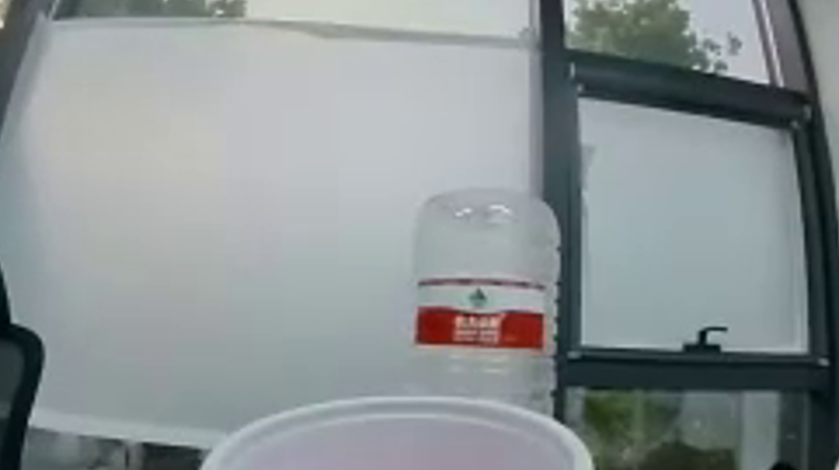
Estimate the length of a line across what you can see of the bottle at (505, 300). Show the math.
True size ≈ 20.2 cm
Edges: (421, 298), (556, 302)
Size in the image = √((556 - 421)² + (302 - 298)²) = 135 px
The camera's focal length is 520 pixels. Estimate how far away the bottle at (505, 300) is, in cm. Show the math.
Depth = focal length · true size / size in the image = 520 · 20.2 / 135 = 77.8 cm
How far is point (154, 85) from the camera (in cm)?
140.4
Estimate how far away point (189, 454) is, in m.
1.289
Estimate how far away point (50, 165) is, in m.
1.365
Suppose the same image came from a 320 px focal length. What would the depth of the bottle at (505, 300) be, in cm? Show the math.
Depth = focal length · true size / size in the image = 320 · 20.2 / 135 = 47.9 cm
